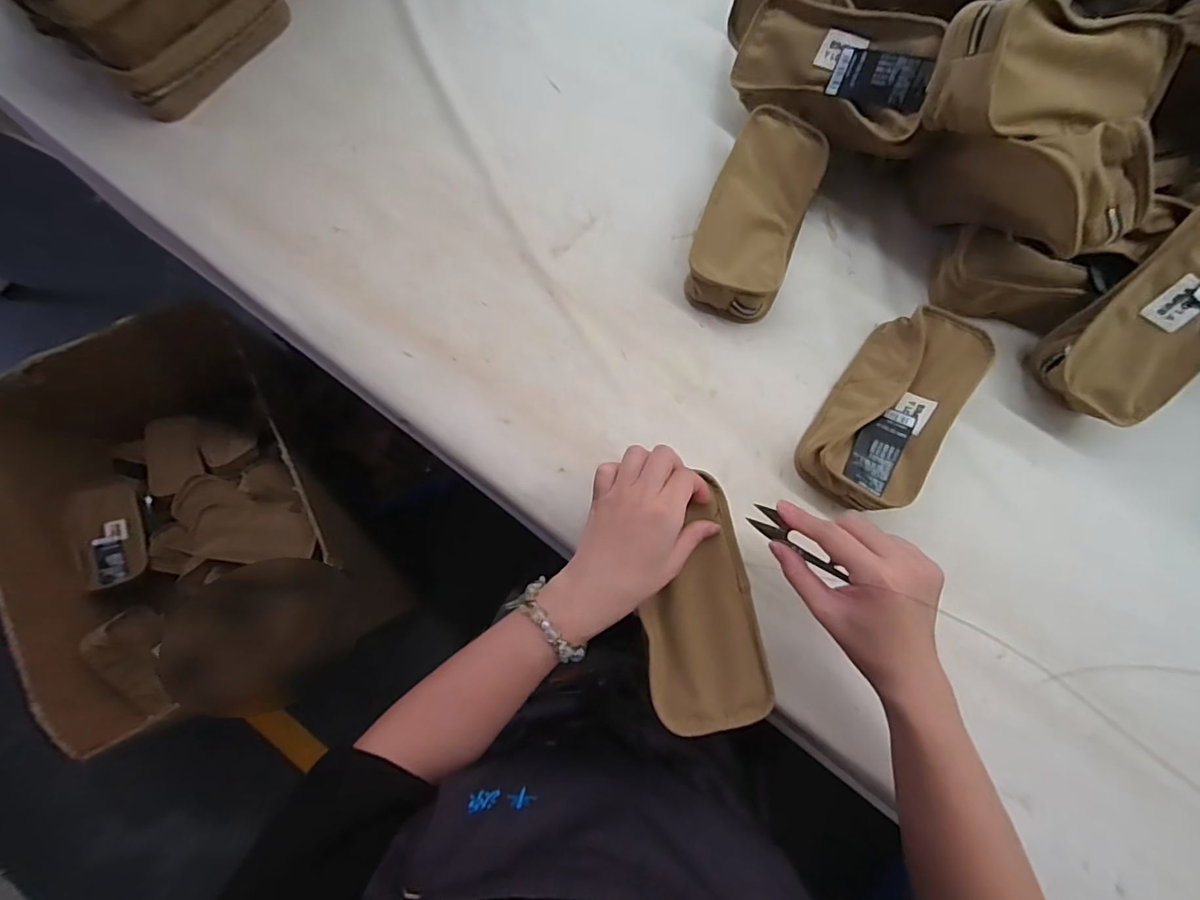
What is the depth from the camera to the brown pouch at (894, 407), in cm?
44.8
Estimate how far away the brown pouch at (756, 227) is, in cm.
48.3
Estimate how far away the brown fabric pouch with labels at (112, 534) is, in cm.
93.7
